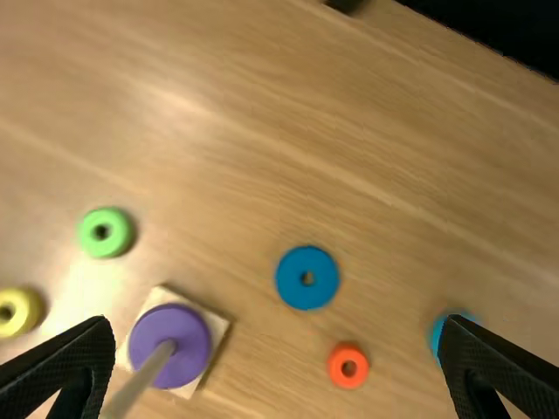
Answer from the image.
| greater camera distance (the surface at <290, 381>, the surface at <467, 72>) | surface at <467, 72> |
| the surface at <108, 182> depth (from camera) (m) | 0.36 |
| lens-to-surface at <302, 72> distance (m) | 0.39 |
